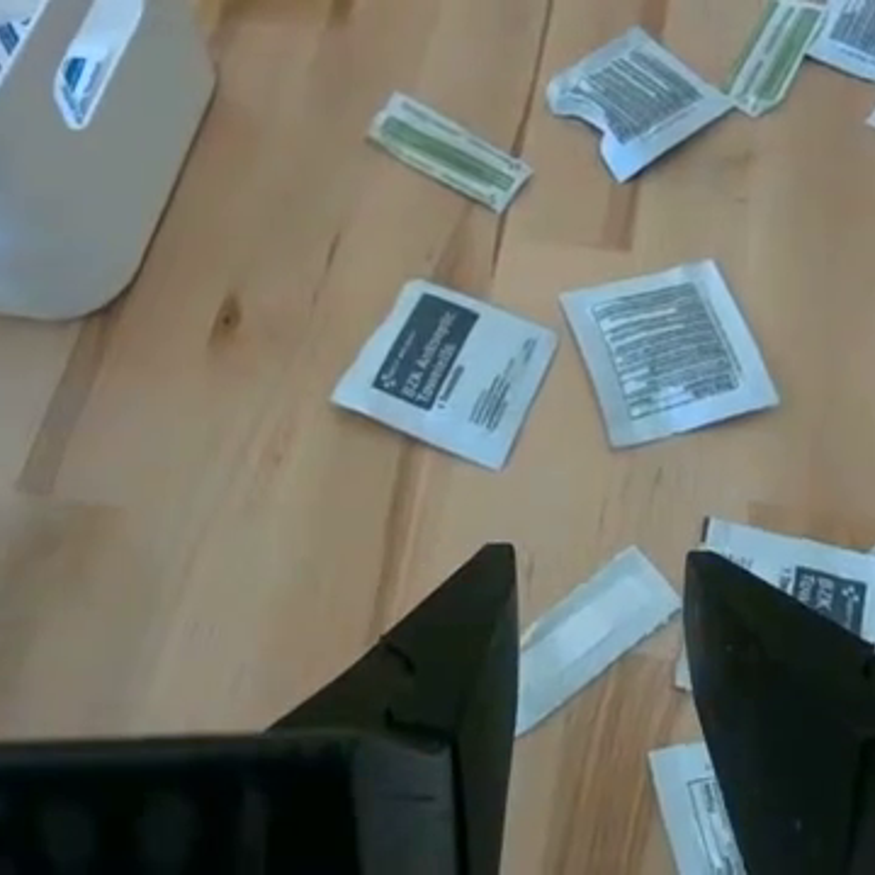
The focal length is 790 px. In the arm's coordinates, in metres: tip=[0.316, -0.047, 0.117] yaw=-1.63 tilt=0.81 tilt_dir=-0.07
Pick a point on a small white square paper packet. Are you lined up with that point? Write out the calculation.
Small white square paper packet: pixel (446, 375)
Going straight down, the gripper lands at: (572, 700)
Gap right in the image ≈ -0.038 m
Gap up in the image ≈ 0.095 m
Image right, in the arm's axes = (cos(yaw), sin(yaw)) = (cos(-1.63), sin(-1.63)) = (-0.059, -0.998)
Image up, in the arm's axes = (-sin(yaw), cos(yaw)) = (0.998, -0.059)
Move = gap right * image right + gap up * image up = -0.038 * (-0.059, -0.998) + 0.095 * (0.998, -0.059) = (0.097, 0.032) m
Goal = tip + move = (0.316, -0.047) + (0.097, 0.032) = (0.413, -0.015) m
Distance to move = sqrt(0.097^2 + 0.032^2) = 0.102 m
Lined up (within 0.02 m)? 0.102 >= 0.02, so no
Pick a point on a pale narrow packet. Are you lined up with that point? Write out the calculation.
Pale narrow packet: pixel (630, 88)
Going straight down, the gripper lands at: (572, 700)
Gap right in the image ≈ 0.025 m
Gap up in the image ≈ 0.209 m
Image right, in the arm's axes = (cos(yaw), sin(yaw)) = (cos(-1.63), sin(-1.63)) = (-0.059, -0.998)
Image up, in the arm's axes = (-sin(yaw), cos(yaw)) = (0.998, -0.059)
Move = gap right * image right + gap up * image up = 0.025 * (-0.059, -0.998) + 0.209 * (0.998, -0.059) = (0.207, -0.037) m
Goal = tip + move = (0.316, -0.047) + (0.207, -0.037) = (0.523, -0.084) m
Distance to move = sqrt(0.207^2 + (-0.037)^2) = 0.210 m
Lined up (within 0.02 m)? 0.210 >= 0.02, so no
